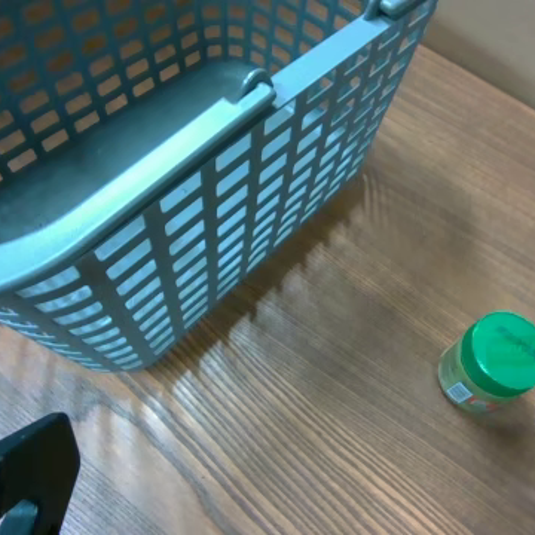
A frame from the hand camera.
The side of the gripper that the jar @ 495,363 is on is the right.
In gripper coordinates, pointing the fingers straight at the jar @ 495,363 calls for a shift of 13.6 centimetres to the right and 15.9 centimetres down.
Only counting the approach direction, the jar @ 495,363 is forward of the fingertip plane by 23.4 centimetres.
